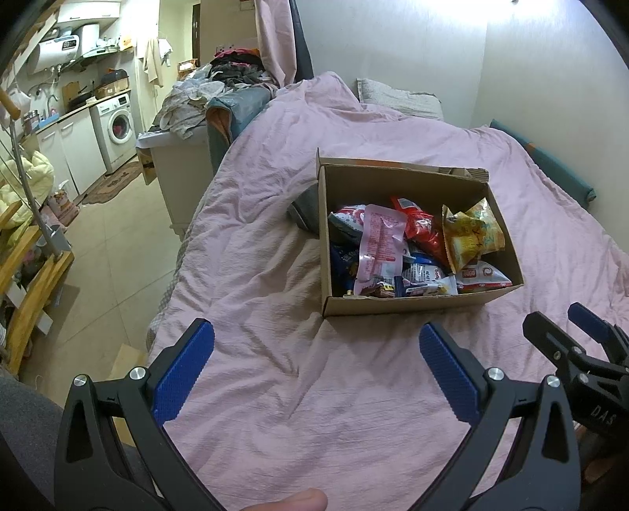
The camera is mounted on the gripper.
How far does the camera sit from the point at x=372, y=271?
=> About 0.270 meters.
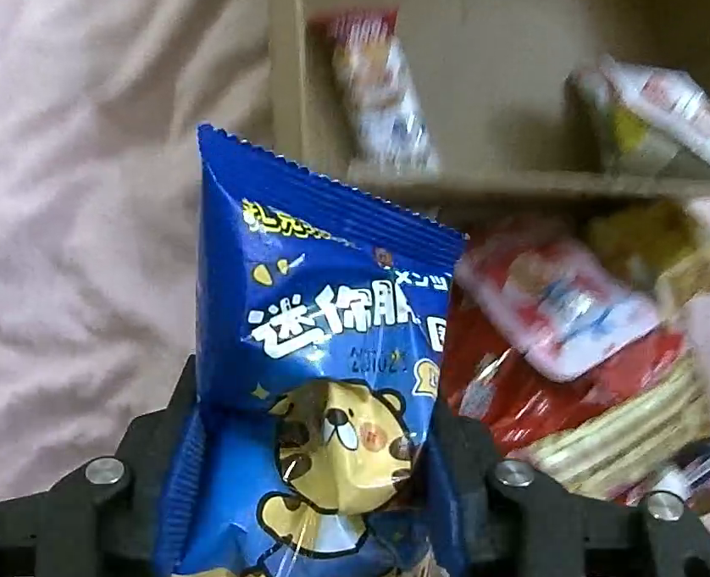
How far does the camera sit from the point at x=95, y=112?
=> About 0.219 meters.
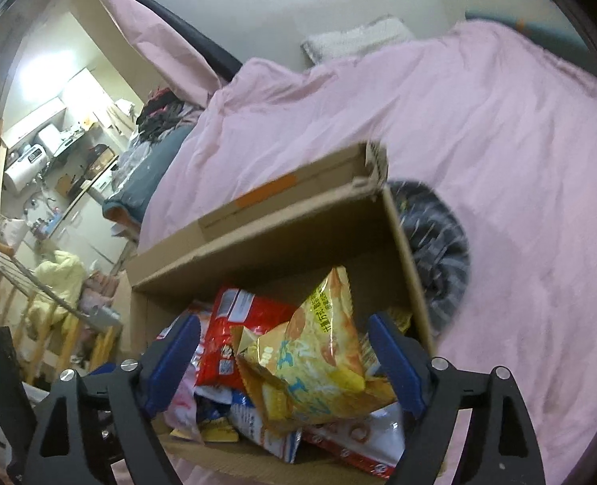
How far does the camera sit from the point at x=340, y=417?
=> About 0.102 meters.
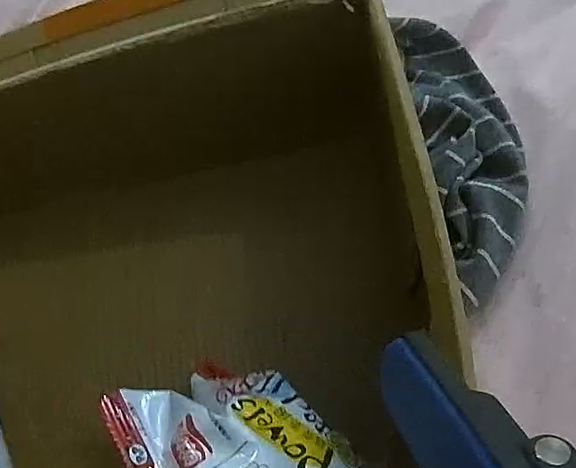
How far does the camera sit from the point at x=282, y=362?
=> About 0.230 meters.
